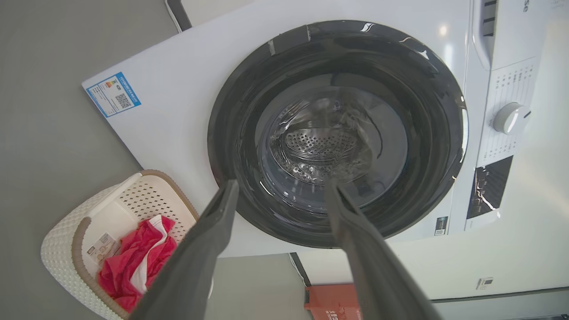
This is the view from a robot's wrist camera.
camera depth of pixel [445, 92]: 36 cm
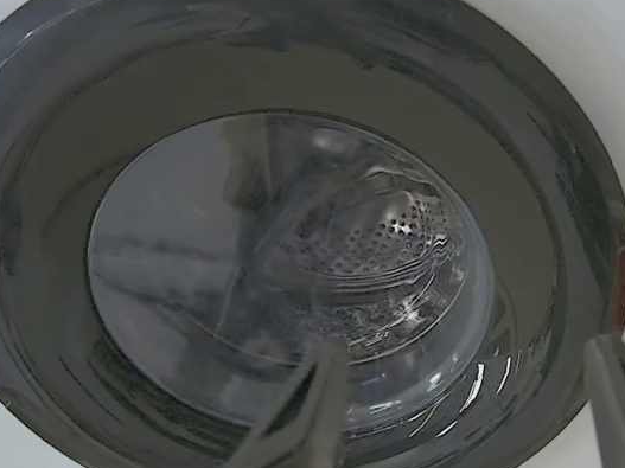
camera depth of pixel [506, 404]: 49 cm
